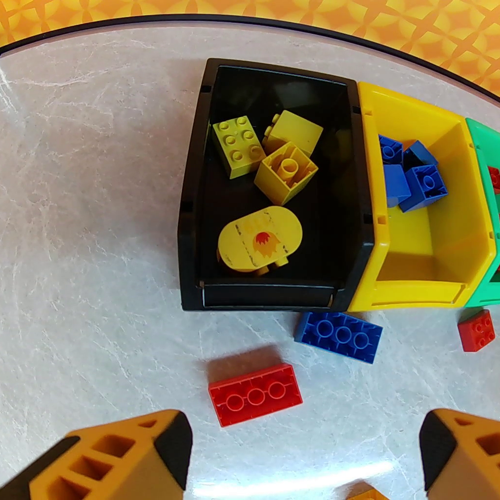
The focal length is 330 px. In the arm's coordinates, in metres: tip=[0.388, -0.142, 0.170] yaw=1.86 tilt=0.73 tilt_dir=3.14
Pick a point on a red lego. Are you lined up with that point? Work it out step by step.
Red lego: at (261, 393)
Going straight down, the gripper lands at: (227, 364)
Offset right in the picture ~ 0.022 m
Offset up in the picture ~ -0.019 m
Picture right, in the arm's axes = (cos(yaw), sin(yaw)) = (cos(1.86), sin(1.86)) = (-0.285, 0.958)
Picture up, in the arm's axes = (-sin(yaw), cos(yaw)) = (-0.958, -0.285)
Move = offset right * picture right + offset up * picture up = 0.022 * (-0.285, 0.958) + (-0.019) * (-0.958, -0.285) = (0.012, 0.026) m
New position = tip + move = (0.388, -0.142) + (0.012, 0.026) = (0.400, -0.116) m
Distance to move = sqrt(0.012**2 + 0.026**2) = 0.029 m
Lined up (within 0.02 m)? 0.029 >= 0.02, so no
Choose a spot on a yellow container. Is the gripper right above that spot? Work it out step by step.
Yellow container: at (432, 254)
Going straight down, the gripper lands at: (227, 364)
Offset right in the picture ~ 0.194 m
Offset up in the picture ~ 0.099 m
Picture right, in the arm's axes = (cos(yaw), sin(yaw)) = (cos(1.86), sin(1.86)) = (-0.285, 0.958)
Picture up, in the arm's axes = (-sin(yaw), cos(yaw)) = (-0.958, -0.285)
Move = offset right * picture right + offset up * picture up = 0.194 * (-0.285, 0.958) + 0.099 * (-0.958, -0.285) = (-0.150, 0.158) m
New position = tip + move = (0.388, -0.142) + (-0.150, 0.158) = (0.238, 0.016) m
Distance to move = sqrt((-0.150)**2 + 0.158**2) = 0.218 m
Lined up (within 0.02 m)? 0.218 >= 0.02, so no
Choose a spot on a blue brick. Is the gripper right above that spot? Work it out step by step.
Blue brick: at (335, 332)
Going straight down, the gripper lands at: (227, 364)
Offset right in the picture ~ 0.079 m
Offset up in the picture ~ 0.026 m
Picture right, in the arm's axes = (cos(yaw), sin(yaw)) = (cos(1.86), sin(1.86)) = (-0.285, 0.958)
Picture up, in the arm's axes = (-sin(yaw), cos(yaw)) = (-0.958, -0.285)
Move = offset right * picture right + offset up * picture up = 0.079 * (-0.285, 0.958) + 0.026 * (-0.958, -0.285) = (-0.047, 0.068) m
New position = tip + move = (0.388, -0.142) + (-0.047, 0.068) = (0.341, -0.074) m
Distance to move = sqrt((-0.047)**2 + 0.068**2) = 0.083 m
Lined up (within 0.02 m)? 0.083 >= 0.02, so no
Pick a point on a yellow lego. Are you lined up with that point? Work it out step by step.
Yellow lego: at (237, 143)
Going straight down, the gripper lands at: (227, 364)
Offset right in the picture ~ -0.002 m
Offset up in the picture ~ 0.176 m
Picture right, in the arm's axes = (cos(yaw), sin(yaw)) = (cos(1.86), sin(1.86)) = (-0.285, 0.958)
Picture up, in the arm's axes = (-sin(yaw), cos(yaw)) = (-0.958, -0.285)
Move = offset right * picture right + offset up * picture up = -0.002 * (-0.285, 0.958) + 0.176 * (-0.958, -0.285) = (-0.168, -0.052) m
New position = tip + move = (0.388, -0.142) + (-0.168, -0.052) = (0.220, -0.194) m
Distance to move = sqrt((-0.168)**2 + (-0.052)**2) = 0.176 m
Lined up (within 0.02 m)? 0.176 >= 0.02, so no
